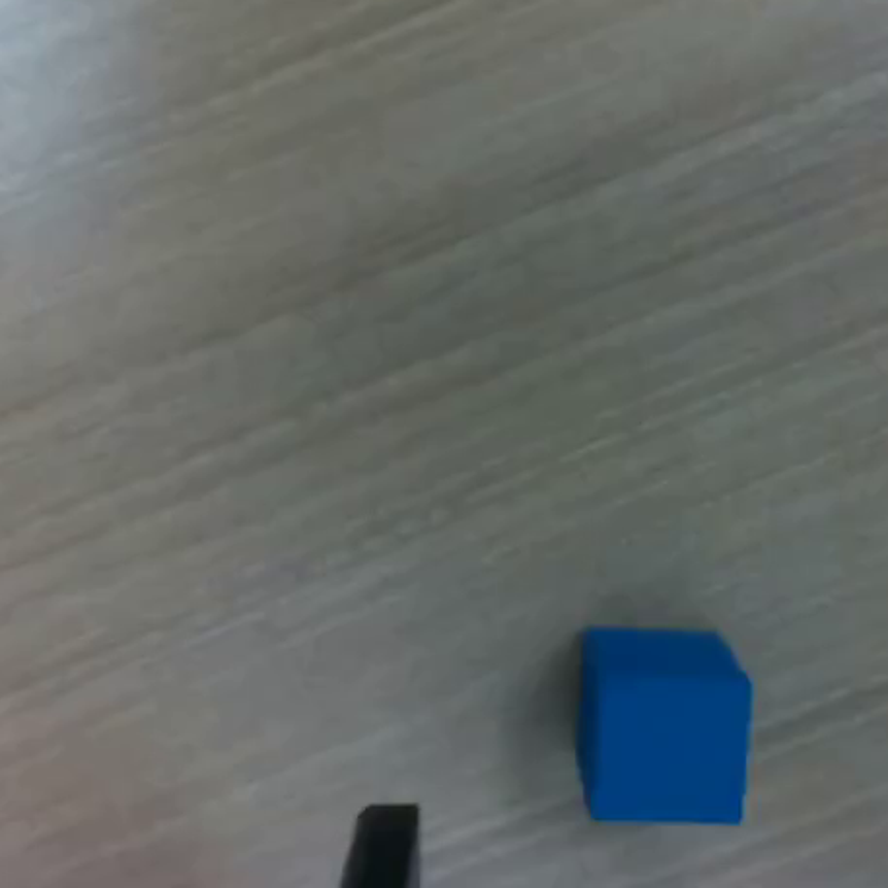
<question>Distance of the blue cube from the lens?</question>
<answer>It's about 7.7 in away.</answer>
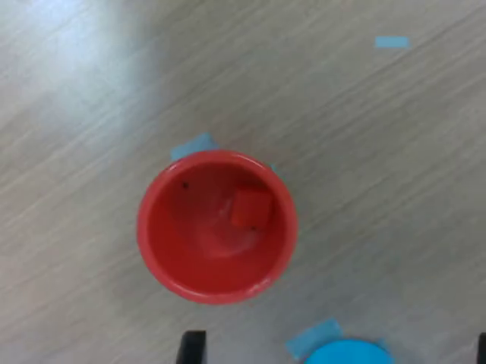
<question>Distance of the red cup from the lens?</question>
<answer>It's about 13.6 in away.</answer>
